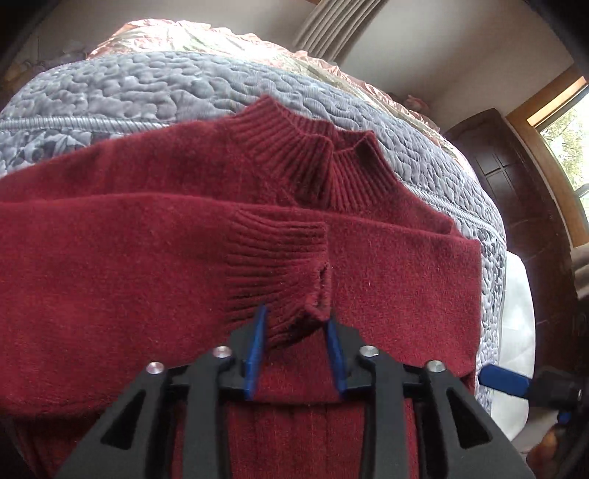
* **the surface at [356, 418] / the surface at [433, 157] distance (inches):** 12.7
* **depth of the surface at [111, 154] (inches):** 4.3
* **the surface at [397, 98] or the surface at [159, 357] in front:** surface at [159, 357]
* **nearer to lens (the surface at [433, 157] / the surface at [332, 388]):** surface at [332, 388]
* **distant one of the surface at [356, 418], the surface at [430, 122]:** surface at [430, 122]
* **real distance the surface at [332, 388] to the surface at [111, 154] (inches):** 8.7
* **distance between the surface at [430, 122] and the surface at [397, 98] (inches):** 19.1
